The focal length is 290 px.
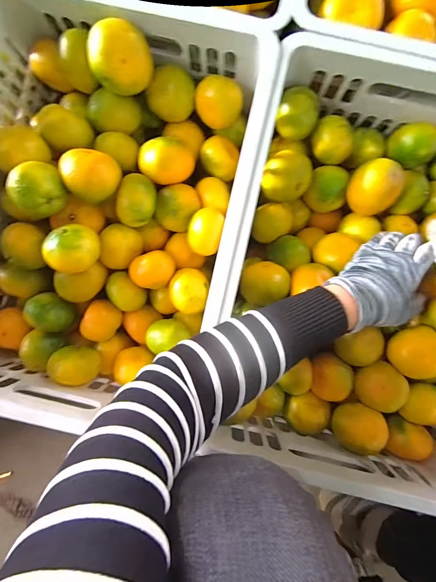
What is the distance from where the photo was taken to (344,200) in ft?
1.390

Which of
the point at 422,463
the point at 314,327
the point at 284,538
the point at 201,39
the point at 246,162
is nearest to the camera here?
the point at 284,538

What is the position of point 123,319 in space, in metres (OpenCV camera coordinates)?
(-0.145, 0.043, 0.451)

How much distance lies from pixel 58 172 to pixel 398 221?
0.480 m

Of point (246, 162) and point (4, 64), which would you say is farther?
point (4, 64)

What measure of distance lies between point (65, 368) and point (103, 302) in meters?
0.100

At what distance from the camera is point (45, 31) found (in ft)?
1.337

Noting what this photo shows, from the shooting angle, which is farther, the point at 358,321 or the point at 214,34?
the point at 214,34

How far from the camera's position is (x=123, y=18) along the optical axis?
0.339 metres

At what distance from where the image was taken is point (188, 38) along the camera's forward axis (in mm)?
360

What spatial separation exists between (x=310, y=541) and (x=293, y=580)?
20 millimetres

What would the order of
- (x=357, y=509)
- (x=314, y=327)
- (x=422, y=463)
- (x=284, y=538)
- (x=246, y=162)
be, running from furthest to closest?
(x=357, y=509), (x=422, y=463), (x=246, y=162), (x=314, y=327), (x=284, y=538)

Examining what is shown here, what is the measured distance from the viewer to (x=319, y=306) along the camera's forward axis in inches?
11.69

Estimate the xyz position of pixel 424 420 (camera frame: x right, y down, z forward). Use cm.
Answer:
(26.1, 16.3, 37.1)

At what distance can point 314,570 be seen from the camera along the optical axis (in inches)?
5.52

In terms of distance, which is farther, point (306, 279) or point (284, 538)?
point (306, 279)

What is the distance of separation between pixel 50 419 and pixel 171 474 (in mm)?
244

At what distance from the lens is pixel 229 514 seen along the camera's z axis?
6.14 inches

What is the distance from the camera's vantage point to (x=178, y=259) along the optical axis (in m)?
0.428

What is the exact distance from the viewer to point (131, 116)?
16.11 inches

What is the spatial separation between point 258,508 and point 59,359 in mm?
331

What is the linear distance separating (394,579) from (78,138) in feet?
2.850

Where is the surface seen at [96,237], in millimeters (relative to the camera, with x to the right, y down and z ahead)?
(-159, -69, 383)
